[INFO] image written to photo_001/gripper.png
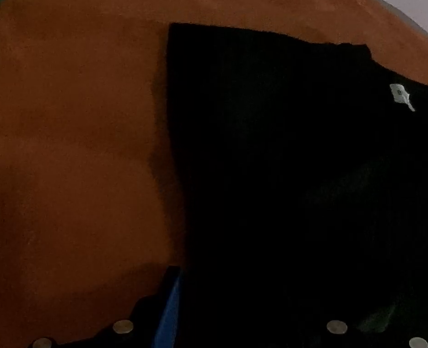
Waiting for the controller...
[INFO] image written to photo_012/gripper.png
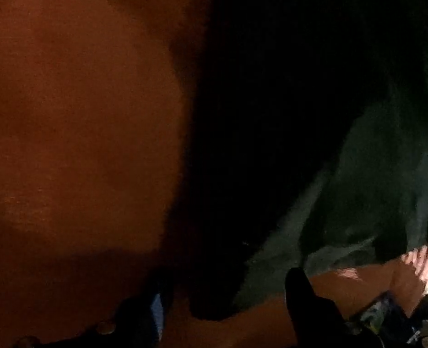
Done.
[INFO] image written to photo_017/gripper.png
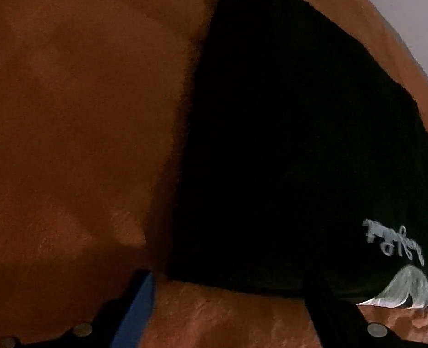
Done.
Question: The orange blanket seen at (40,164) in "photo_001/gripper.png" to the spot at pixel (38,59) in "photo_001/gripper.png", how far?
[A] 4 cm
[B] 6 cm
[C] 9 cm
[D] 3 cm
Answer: [C]

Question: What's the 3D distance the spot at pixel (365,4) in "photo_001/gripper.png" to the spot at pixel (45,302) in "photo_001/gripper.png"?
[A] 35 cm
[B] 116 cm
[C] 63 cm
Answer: [C]

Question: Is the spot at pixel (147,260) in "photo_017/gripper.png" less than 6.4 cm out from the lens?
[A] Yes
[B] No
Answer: [B]

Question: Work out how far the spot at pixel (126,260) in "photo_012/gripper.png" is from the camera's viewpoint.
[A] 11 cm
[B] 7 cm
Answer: [A]

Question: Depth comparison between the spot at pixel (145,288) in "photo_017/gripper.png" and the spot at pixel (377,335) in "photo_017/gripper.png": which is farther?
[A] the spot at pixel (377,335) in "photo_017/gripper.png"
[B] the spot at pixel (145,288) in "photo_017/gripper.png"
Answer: [B]

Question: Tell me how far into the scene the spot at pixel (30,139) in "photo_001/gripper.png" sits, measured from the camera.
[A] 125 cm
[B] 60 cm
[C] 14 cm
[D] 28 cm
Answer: [C]

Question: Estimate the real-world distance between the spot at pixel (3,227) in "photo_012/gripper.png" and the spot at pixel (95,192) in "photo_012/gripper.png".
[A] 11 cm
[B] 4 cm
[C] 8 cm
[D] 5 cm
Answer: [B]

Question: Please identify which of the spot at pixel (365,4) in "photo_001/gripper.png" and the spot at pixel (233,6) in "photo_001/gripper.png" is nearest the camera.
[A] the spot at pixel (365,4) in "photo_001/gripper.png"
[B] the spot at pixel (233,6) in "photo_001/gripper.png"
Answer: [B]

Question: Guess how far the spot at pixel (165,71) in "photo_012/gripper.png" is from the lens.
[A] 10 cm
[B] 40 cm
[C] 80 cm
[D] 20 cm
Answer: [A]

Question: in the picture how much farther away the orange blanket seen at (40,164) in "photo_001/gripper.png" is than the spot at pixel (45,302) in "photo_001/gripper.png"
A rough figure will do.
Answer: 3 cm

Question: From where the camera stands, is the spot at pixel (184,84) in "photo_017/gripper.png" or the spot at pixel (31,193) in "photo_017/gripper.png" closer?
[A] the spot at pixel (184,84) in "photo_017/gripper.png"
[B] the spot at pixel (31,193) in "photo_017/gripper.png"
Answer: [B]

